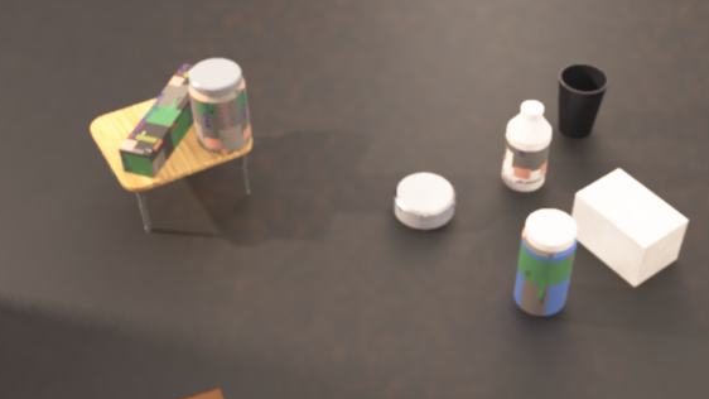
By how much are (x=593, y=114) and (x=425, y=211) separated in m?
0.32

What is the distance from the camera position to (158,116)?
1.35m

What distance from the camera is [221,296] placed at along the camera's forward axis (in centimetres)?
130.4

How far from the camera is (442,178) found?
4.607 feet

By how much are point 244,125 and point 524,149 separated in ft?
1.26

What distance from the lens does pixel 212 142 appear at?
1338mm

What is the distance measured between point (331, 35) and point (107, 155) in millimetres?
506

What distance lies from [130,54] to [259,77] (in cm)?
22.3

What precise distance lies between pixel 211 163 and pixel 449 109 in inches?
16.35

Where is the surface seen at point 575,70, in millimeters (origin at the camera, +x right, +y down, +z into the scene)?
(335, -196, 1495)

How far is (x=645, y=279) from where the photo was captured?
130.6cm

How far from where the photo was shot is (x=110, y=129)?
1400mm

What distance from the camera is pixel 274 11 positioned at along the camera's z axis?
69.60 inches

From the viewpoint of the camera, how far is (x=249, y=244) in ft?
4.49

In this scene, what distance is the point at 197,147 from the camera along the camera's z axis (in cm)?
137.1

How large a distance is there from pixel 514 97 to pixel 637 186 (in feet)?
1.07

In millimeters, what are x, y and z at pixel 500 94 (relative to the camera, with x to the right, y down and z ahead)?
(234, -169, 1596)

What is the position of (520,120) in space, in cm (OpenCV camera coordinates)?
(23.0, -10.9, 137.4)
